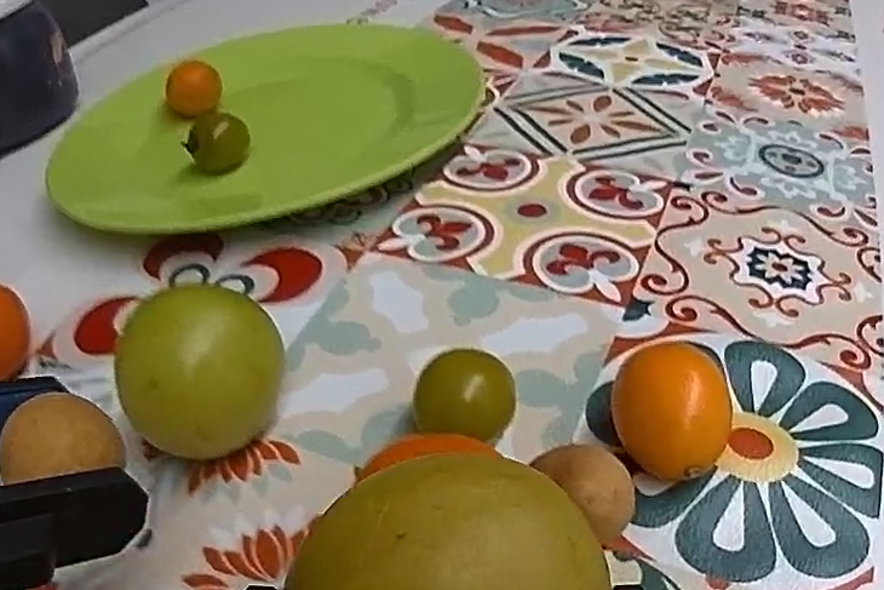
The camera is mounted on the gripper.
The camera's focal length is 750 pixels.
**What's the orange near (671, 390)'s width?**
Just about 1.2 inches.

**distance camera the green fruit near (200, 357)**
That's 7.3 inches.

**how far is the green plate near (348, 106) from the dark mug near (5, 79) in real life**
Estimated: 8.4 inches.

